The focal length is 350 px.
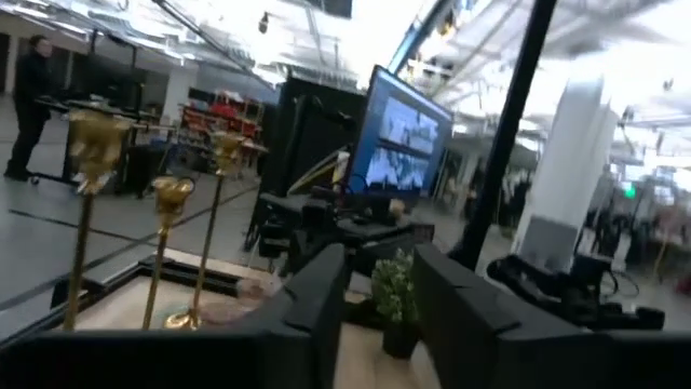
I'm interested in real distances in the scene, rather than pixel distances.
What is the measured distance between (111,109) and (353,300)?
3.75 m

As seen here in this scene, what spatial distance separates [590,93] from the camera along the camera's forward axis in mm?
3480

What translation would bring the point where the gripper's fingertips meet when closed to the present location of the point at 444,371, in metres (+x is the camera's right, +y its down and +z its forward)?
(0.012, 0.021, -0.028)

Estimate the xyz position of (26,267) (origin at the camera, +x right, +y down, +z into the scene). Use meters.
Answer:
(-1.879, 0.405, 2.019)

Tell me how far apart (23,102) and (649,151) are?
6.58m

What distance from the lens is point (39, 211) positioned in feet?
9.09

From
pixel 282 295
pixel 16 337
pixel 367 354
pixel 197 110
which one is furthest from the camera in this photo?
pixel 197 110

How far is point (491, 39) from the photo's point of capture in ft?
12.62

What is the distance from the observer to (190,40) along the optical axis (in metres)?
4.59

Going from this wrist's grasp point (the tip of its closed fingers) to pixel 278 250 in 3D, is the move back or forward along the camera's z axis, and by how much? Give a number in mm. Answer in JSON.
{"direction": "forward", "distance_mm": 541}

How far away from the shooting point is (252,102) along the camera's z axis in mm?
4811

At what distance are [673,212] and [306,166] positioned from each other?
4.62 m

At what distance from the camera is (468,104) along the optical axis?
437.9 cm

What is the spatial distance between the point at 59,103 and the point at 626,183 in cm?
613.4

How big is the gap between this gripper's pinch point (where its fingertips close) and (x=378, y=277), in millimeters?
605

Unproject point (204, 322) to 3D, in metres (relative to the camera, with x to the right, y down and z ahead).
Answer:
(-0.269, 0.233, 0.651)

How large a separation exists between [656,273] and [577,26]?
9.593 ft

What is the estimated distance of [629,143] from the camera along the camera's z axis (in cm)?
400.1

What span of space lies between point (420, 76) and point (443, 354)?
4.76 metres

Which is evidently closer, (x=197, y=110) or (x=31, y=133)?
(x=31, y=133)

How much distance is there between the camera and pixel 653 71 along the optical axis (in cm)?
347.9

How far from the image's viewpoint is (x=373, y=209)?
1222 mm

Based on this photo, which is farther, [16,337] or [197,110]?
[197,110]

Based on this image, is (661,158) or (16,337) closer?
(16,337)

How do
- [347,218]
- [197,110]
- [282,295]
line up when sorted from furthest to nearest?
[197,110] → [347,218] → [282,295]

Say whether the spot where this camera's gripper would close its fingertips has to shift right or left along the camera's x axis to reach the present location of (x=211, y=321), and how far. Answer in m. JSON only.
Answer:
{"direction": "left", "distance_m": 0.271}

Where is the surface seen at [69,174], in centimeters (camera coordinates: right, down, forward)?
(-272.5, -23.0, 337.8)
